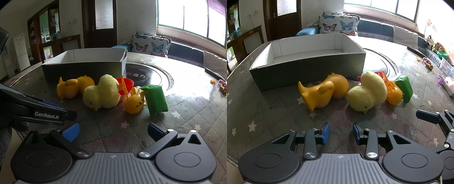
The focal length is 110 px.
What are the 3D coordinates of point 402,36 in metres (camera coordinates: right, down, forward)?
(1.171, -1.223, 1.492)

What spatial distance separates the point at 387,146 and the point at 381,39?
2111mm

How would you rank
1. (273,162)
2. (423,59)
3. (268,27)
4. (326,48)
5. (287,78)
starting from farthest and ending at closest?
(268,27) > (423,59) > (326,48) > (287,78) > (273,162)

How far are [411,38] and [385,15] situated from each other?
3.259 ft

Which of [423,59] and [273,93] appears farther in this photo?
[423,59]

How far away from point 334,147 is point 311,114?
7.6 cm

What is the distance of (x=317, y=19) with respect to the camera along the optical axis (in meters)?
1.518

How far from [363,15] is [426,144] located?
7.976 feet

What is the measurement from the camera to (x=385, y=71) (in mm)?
309

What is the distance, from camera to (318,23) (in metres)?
1.392

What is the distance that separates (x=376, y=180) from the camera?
1.63 inches

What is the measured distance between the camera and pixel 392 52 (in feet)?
1.468

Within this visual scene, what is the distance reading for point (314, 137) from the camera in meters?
0.088

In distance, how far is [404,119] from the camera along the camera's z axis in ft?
0.632

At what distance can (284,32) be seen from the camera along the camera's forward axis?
1.708 metres

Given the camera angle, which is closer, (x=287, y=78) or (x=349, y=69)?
(x=287, y=78)

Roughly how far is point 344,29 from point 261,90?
1.581 meters

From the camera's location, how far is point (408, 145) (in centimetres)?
6.1

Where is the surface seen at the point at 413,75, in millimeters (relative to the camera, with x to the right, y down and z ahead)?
(273, -92, 322)

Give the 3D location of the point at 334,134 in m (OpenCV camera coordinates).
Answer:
(-0.012, 0.058, 0.166)

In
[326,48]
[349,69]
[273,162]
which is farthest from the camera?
[326,48]

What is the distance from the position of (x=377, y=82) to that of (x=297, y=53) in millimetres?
316
